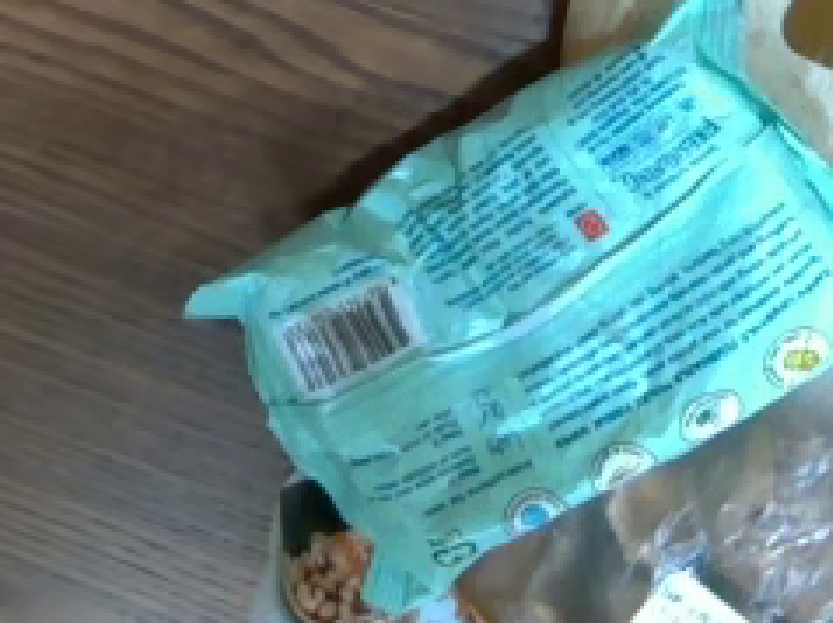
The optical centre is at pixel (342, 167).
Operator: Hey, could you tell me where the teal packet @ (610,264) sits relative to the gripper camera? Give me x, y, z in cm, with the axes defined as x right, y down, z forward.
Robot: [5.1, 1.8, 21.4]
